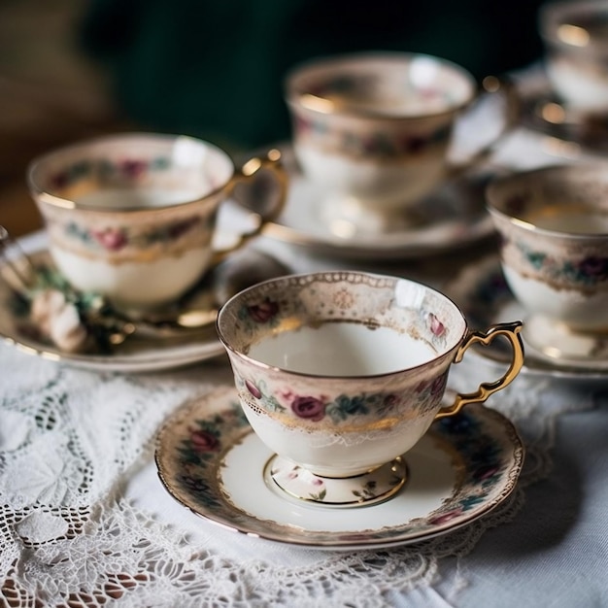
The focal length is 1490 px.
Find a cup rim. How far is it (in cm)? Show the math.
Position in the image: (334, 377)
Endpoints: (216, 324), (468, 328)
Size in the image = √((468 - 216)² + (328 - 324)²) = 252 px
Physical size ≈ 9.6 cm
Depth = focal length × physical size / size in the image = 1490 × 9.6 / 252 = 56.8 cm
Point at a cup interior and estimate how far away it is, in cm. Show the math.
Position in the image: (340, 324)
Endpoints: (218, 324), (464, 324)
Size in the image = 464 - 218 = 246 px
Physical size ≈ 10.0 cm
Depth = focal length × physical size / size in the image = 1490 × 10.0 / 246 = 60.6 cm
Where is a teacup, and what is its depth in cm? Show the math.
Position in the image: (349, 373)
Endpoints: (235, 382), (521, 358)
Size in the image = √((521 - 235)² + (382 - 358)²) = 287 px
Physical size ≈ 11.0 cm
Depth = focal length × physical size / size in the image = 1490 × 11.0 / 287 = 57.1 cm
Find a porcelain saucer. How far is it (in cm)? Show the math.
Position in the image: (260, 509)
Endpoints: (158, 474), (514, 486)
Size in the image = √((514 - 158)² + (486 - 474)²) = 356 px
Physical size ≈ 13.7 cm
Depth = focal length × physical size / size in the image = 1490 × 13.7 / 356 = 57.3 cm
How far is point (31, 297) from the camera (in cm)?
71.5
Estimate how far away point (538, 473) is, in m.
0.598
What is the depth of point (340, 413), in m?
0.543
